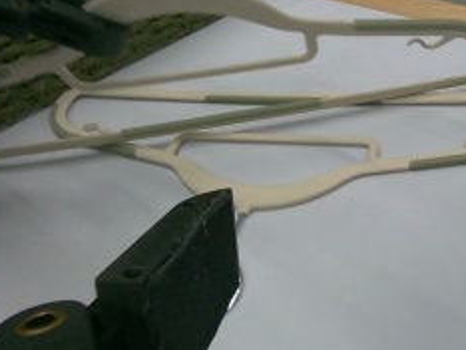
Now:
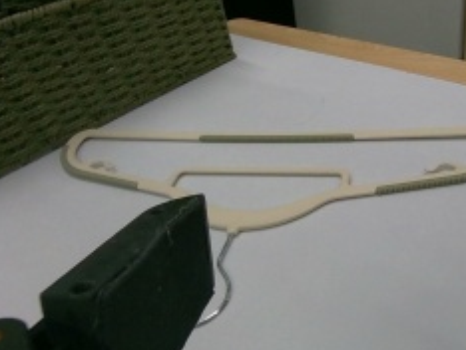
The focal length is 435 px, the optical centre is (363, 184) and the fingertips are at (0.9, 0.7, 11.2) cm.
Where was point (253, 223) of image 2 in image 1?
[268, 201]
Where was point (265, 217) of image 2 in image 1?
[282, 195]
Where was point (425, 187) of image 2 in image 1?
out of view
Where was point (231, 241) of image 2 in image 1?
[243, 221]
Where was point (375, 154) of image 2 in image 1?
[408, 121]
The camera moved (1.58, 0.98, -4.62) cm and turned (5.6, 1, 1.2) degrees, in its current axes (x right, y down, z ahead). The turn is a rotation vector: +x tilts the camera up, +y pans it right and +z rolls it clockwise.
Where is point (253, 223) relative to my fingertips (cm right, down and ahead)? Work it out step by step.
Match in image 1: (268, 201)
Lens distortion: small
Without the rotation = (268, 201) rotated by (-5.6, -1, -1.2) degrees = (260, 246)
Shift in y = 246 - 223 = 23 px
Pixels from centre = 246 - 184 = 62 px
Depth = (focal length × move down - pixels from centre × move ahead) / shift = (435 × 0.98 - 62 × (-4.62)) / 23 = (426.3 - (-286.44)) / 23 = 712.74 / 23 = 31.0 cm
Right of the camera = (x - centre x) × depth / focal length = (253 - 363) × 31.0 / 435 = -7.8 cm
Down from the camera = (y - centre y) × depth / focal length = (223 - 184) × 31.0 / 435 = 2.8 cm
Offset = (right, down, depth) - fingertips = (-7.8, 2.8, 31.0) - (0.9, 0.7, 11.2) = (-8.7, 2.1, 19.8) cm
Would closing now pinch that exact spot? no
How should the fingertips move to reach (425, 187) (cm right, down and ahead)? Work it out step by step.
Match in image 1: out of view, so can't triangulate
Estimated depth ≈ 33.5 cm
Right of the camera = (x - centre x) × depth / focal length = (425 - 363) × 33.5 / 435 = 4.8 cm
Down from the camera = (y - centre y) × depth / focal length = (187 - 184) × 33.5 / 435 = 0.2 cm
Offset = (right, down, depth) - fingertips = (4.8, 0.2, 33.5) - (0.9, 0.7, 11.2) = (3.9, -0.5, 22.3) cm
Would closing now pinch that exact spot? no
